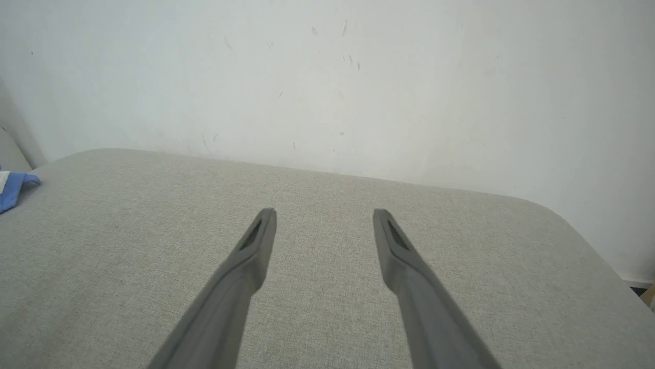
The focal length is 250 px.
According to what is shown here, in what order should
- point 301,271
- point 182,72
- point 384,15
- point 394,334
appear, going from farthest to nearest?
point 182,72 > point 384,15 > point 301,271 > point 394,334

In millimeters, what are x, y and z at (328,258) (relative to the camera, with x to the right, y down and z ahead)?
(2, 88, 300)

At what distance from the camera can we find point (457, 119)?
544mm

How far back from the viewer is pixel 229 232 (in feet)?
1.08

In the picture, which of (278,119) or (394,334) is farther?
(278,119)

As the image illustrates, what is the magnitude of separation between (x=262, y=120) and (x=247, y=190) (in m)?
0.28

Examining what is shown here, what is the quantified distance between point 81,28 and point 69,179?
445 mm

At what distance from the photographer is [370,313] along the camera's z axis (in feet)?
0.81

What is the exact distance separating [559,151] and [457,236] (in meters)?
0.40

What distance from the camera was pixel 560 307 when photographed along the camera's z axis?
26.3 centimetres

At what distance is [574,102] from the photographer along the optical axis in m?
0.48

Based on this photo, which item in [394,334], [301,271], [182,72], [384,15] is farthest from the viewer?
[182,72]

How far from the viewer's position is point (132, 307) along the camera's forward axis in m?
0.24

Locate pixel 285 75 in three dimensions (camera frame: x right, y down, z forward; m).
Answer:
(-0.091, -0.245, 0.570)

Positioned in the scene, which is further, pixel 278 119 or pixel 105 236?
pixel 278 119

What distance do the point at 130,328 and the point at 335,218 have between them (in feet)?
0.84

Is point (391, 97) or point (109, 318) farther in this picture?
point (391, 97)

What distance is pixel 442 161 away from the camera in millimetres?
601

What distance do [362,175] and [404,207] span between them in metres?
0.26

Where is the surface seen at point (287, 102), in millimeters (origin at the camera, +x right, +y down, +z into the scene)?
(-93, -194, 603)

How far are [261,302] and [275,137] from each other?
1.575 feet

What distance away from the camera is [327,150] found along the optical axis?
2.129ft

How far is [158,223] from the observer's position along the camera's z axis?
1.105ft
